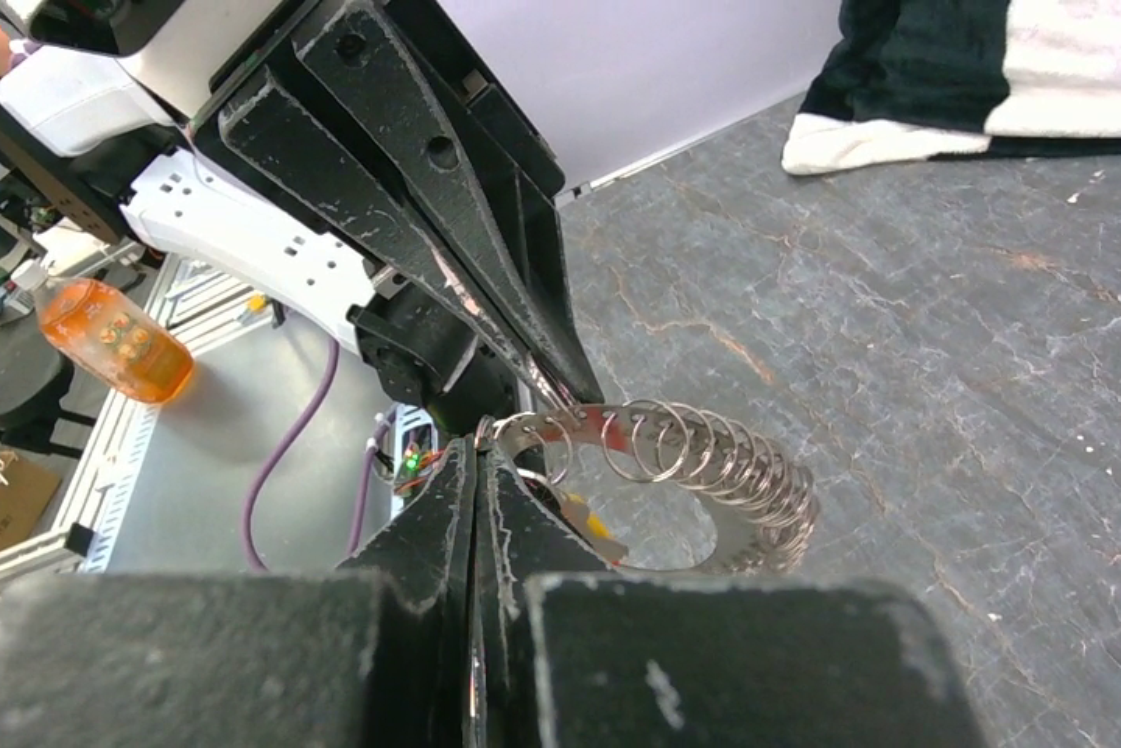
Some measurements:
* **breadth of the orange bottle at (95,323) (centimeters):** 8.8
